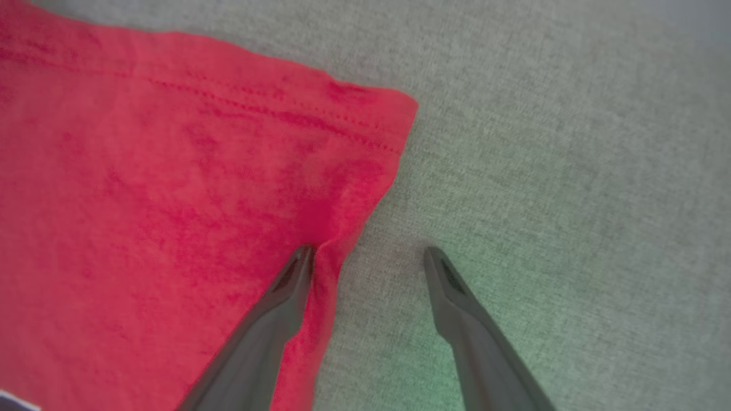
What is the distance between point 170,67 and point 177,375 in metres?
0.114

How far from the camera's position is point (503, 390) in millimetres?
60

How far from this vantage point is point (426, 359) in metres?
0.103

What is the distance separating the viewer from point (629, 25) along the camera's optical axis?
107 millimetres

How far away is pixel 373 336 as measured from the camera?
101 mm

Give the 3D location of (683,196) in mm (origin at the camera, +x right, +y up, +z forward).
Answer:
(124, 3, 106)

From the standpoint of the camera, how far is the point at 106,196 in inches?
4.03

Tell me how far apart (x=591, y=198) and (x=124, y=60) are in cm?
18.1

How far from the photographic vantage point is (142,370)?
10.2 centimetres

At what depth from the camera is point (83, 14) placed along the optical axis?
10.2cm

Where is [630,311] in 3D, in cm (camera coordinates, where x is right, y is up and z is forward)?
(10.3, -4.1, 10.7)

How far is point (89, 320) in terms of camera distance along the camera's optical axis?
10.2 centimetres

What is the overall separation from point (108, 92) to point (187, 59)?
0.033 m

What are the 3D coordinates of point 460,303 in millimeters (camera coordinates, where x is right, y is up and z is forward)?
(26, -27, 78)

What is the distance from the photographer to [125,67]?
0.336 feet

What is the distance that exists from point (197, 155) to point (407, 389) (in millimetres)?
115

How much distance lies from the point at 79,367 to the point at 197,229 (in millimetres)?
70

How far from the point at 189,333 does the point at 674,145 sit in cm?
19.8
